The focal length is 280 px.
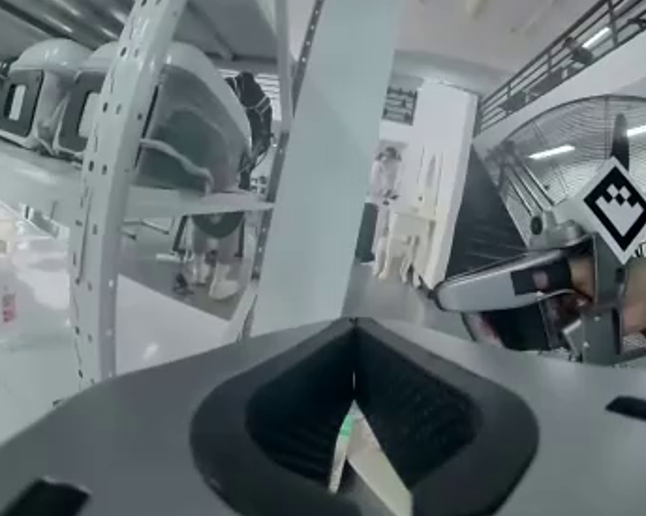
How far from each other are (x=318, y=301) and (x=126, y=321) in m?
0.542

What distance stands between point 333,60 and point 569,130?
4.211 meters

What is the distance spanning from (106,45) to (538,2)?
5.042m

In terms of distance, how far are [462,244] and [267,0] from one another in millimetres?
3819

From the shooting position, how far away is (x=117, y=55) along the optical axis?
0.209 metres

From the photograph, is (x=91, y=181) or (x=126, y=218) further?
(x=126, y=218)

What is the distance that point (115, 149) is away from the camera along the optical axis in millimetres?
230

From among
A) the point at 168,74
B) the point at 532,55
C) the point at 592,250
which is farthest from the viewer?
the point at 532,55

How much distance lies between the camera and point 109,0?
1.515 feet

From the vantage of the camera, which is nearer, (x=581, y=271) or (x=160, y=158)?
(x=581, y=271)

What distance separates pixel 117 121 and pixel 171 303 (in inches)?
31.97

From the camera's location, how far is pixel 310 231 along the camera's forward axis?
68.3 centimetres

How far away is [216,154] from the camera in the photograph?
466 mm

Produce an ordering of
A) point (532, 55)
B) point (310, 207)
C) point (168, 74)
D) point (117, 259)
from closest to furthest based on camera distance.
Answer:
point (117, 259) → point (168, 74) → point (310, 207) → point (532, 55)

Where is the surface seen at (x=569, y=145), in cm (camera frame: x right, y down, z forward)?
(343.5, -134.7, 286.9)

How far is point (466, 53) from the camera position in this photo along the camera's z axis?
11.286 feet

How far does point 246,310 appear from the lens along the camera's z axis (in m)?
0.797

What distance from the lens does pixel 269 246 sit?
70.6 cm

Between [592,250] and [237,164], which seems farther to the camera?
[237,164]

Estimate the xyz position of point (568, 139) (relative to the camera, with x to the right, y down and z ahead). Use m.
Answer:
(3.418, -1.430, 2.861)

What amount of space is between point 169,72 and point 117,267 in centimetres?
29.3

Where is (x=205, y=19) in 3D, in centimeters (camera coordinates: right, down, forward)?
(-32.3, -58.4, 53.1)

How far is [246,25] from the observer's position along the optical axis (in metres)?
0.524
